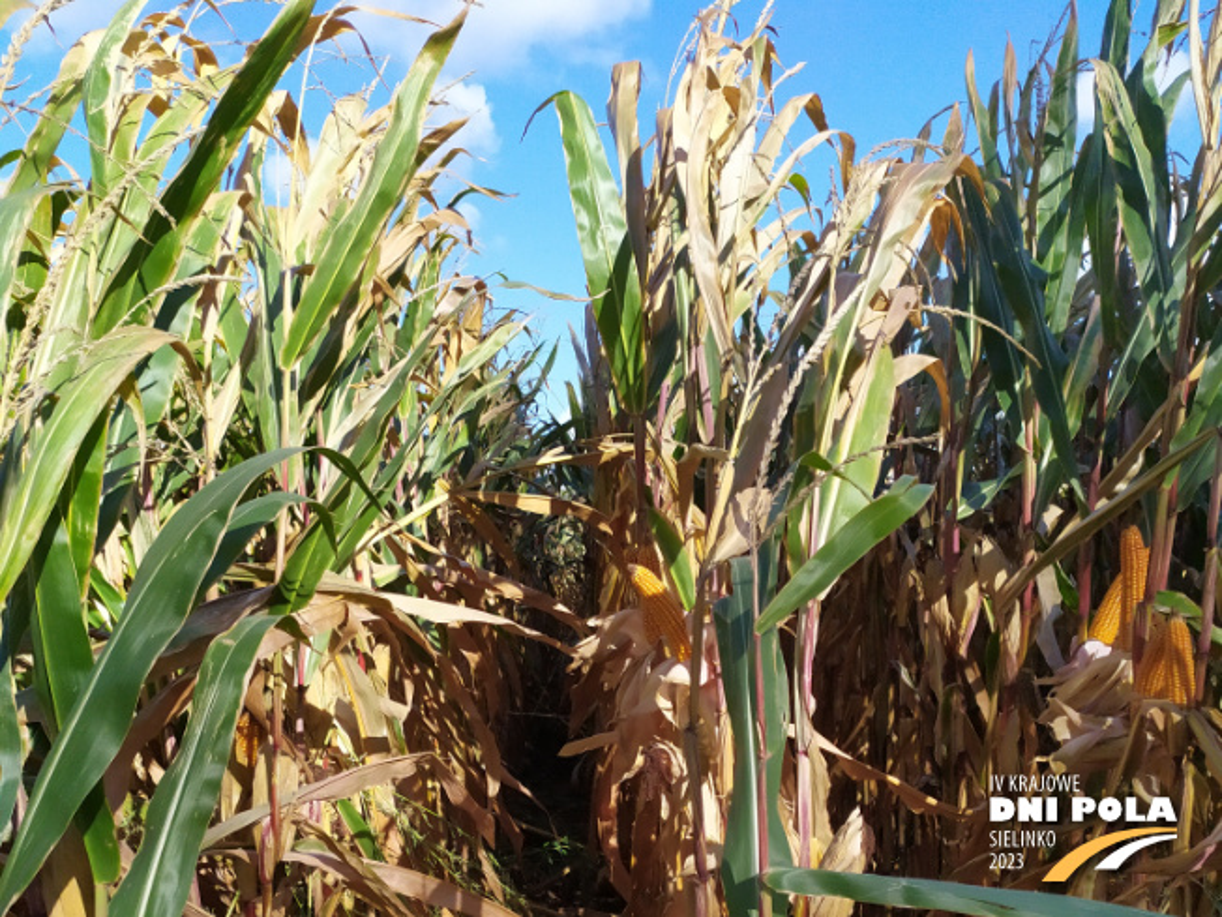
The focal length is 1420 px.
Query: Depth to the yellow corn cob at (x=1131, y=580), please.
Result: 188 centimeters
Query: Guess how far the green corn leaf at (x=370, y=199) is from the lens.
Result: 172 centimeters
